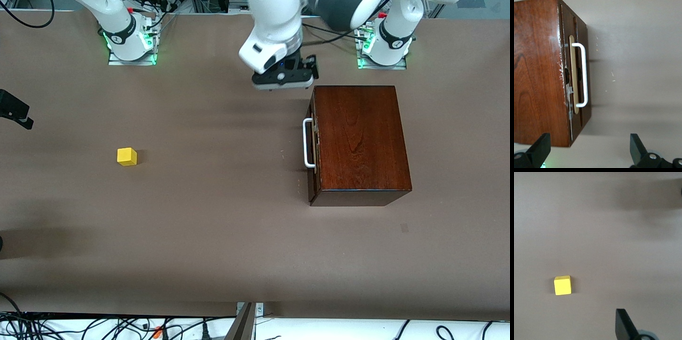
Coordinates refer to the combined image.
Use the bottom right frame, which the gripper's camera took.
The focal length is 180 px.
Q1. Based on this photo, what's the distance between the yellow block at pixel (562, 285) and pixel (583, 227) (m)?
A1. ~0.201 m

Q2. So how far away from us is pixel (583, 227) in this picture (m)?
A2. It's about 0.604 m away.

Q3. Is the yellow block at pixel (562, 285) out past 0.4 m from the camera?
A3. Yes.

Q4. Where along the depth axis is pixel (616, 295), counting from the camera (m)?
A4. I'd say 0.646 m.

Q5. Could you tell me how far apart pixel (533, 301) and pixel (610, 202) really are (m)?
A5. 0.426 m or so.

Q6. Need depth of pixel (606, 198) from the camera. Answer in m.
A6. It's roughly 0.599 m from the lens.

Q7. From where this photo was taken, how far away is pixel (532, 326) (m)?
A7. Looks like 0.634 m.

